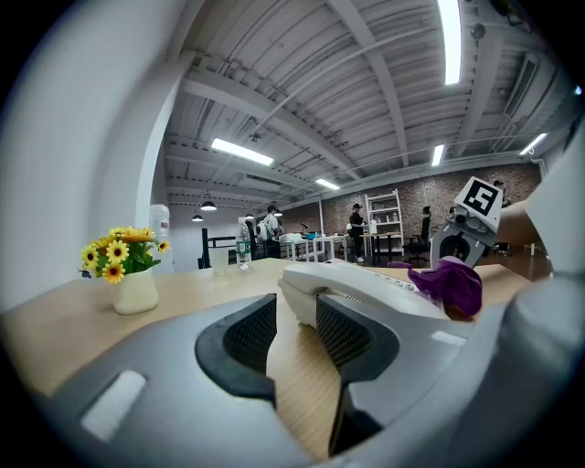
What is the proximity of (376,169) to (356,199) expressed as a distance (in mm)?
1135

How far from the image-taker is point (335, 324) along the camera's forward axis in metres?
0.064

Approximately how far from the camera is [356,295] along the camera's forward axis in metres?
0.114

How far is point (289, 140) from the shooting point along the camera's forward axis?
2502 millimetres

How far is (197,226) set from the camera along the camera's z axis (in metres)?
4.660

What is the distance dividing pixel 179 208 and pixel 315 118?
209.65 inches

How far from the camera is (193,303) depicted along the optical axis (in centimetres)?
25.4

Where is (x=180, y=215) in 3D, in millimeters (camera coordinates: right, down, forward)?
(-4224, -606, 4313)

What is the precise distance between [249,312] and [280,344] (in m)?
0.142

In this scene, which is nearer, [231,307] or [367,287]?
[231,307]

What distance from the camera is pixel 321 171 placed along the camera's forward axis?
153.86 inches

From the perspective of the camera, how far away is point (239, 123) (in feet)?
6.307

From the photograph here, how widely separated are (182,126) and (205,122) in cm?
41.4

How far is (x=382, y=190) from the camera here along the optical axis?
12.316 feet

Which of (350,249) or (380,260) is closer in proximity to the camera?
(380,260)

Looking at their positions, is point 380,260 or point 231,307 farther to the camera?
point 380,260

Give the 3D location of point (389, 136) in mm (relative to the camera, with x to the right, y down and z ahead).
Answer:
(1986, -1954, 2159)
